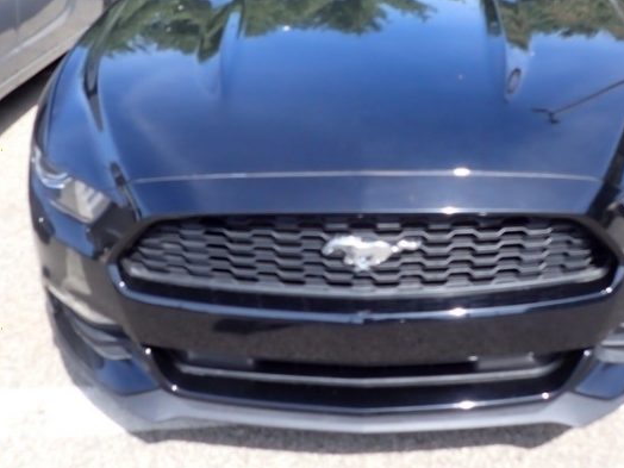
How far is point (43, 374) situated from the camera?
287 centimetres

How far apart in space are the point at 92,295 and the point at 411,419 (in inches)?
32.9

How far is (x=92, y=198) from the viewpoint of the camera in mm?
2227

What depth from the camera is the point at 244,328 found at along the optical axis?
2136 millimetres

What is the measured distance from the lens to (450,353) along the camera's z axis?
2129 millimetres

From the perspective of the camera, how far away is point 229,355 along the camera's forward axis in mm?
2203

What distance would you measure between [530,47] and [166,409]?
1432 millimetres

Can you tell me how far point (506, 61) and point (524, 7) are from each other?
0.48 meters

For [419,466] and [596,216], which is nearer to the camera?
[596,216]

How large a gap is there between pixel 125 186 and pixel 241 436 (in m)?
0.82

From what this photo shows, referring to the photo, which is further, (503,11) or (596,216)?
(503,11)

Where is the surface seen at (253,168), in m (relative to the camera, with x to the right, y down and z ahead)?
(-0.14, -0.16, 2.14)

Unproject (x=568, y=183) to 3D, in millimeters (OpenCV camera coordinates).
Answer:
(594, -116, 2088)

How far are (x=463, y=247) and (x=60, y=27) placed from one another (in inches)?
146

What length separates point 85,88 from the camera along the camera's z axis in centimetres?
256

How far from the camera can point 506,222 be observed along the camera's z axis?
2.08 meters

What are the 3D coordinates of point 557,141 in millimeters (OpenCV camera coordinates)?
(597, -226, 2183)

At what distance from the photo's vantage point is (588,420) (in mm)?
2245

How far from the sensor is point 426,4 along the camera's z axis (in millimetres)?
2932

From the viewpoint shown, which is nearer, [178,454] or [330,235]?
[330,235]

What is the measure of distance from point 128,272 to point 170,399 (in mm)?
345
